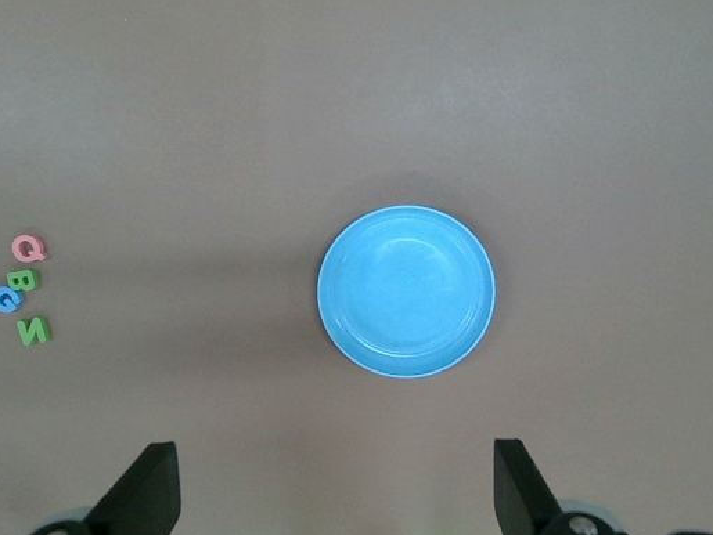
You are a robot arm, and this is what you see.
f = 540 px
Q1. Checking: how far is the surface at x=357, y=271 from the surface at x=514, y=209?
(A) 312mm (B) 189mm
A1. B

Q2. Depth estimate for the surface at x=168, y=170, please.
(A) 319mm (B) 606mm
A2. B

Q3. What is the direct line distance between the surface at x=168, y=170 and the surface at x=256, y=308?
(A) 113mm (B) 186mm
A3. B

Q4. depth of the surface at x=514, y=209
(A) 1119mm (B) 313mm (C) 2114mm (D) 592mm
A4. D

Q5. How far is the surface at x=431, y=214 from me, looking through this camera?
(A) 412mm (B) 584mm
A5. B

